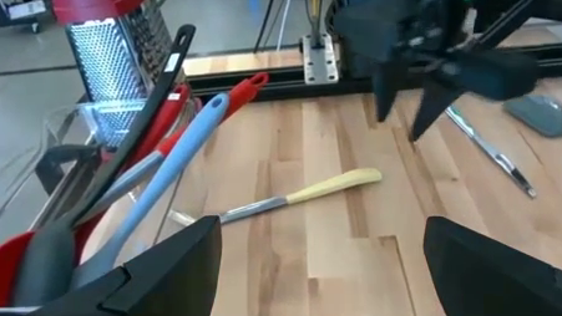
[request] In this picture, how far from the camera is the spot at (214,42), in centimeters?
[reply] 298.4 centimeters
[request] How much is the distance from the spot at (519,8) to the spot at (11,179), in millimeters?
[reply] 2224 millimeters
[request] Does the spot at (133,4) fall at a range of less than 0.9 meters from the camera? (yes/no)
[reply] Yes
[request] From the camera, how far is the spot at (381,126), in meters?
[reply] 0.537 meters
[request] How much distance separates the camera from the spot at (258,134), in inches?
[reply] 21.8 inches
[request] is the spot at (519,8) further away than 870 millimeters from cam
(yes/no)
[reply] No
